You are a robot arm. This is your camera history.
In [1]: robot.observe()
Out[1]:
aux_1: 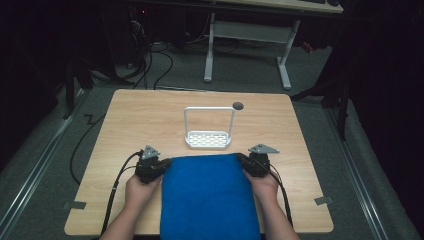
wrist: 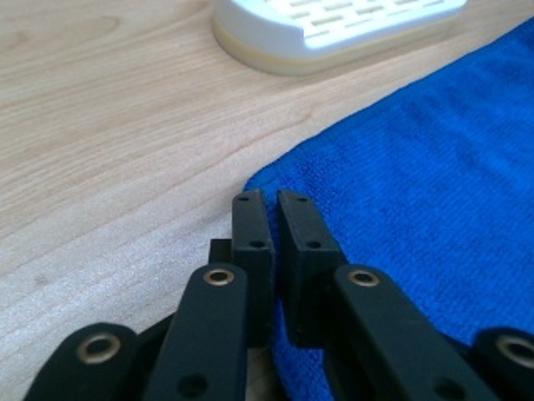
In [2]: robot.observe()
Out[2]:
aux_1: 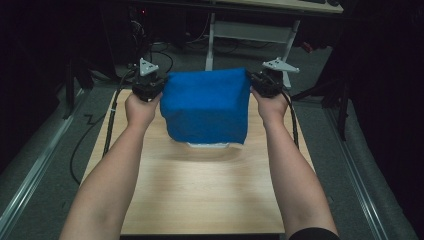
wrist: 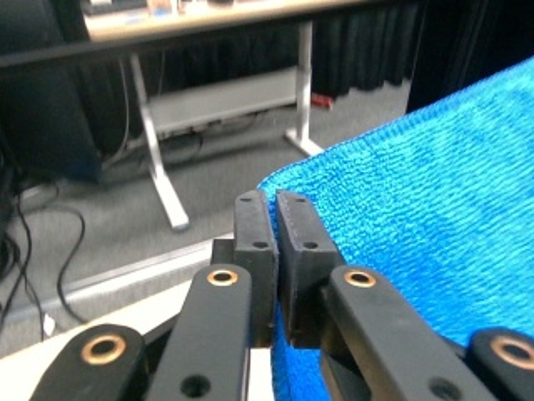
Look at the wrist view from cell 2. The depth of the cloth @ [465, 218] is 16.3 cm.
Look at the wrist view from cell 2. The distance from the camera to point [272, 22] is 96.0 cm.
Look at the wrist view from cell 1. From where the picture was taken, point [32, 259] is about 10.2 cm away.
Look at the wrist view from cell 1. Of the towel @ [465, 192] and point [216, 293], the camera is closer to point [216, 293].
